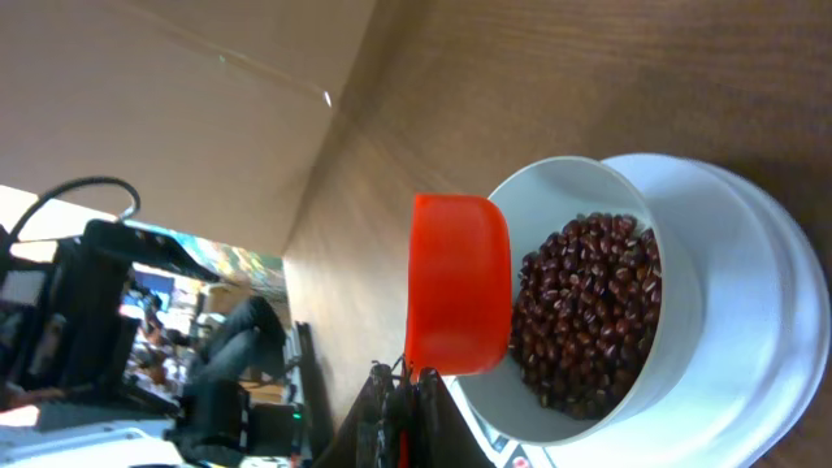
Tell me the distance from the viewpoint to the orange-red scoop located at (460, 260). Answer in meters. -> It's about 0.109 meters away.
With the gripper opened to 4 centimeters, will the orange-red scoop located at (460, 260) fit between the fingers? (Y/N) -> Y
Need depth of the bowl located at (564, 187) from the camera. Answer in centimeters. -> It's 20.0 centimeters away.
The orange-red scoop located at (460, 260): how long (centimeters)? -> Around 4.9 centimeters, longest side.
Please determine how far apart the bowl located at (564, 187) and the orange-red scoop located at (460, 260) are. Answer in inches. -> roughly 4.4 inches
